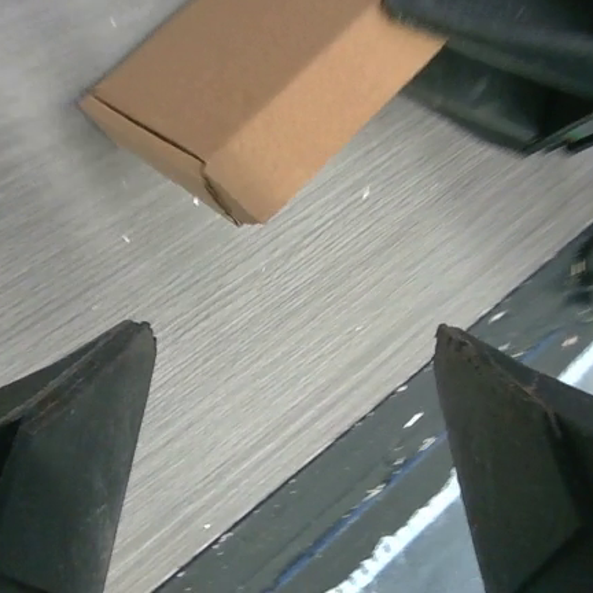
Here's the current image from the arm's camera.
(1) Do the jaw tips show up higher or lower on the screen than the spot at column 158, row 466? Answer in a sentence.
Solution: The jaw tips are higher in the 2D image.
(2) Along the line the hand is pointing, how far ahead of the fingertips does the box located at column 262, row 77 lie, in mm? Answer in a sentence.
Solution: The forward offset of the box located at column 262, row 77 from the gripper's fingertips along the approach axis is 71mm.
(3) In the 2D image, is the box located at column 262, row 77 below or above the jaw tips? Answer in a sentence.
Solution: The box located at column 262, row 77 appears above the jaw tips in the 2D image.
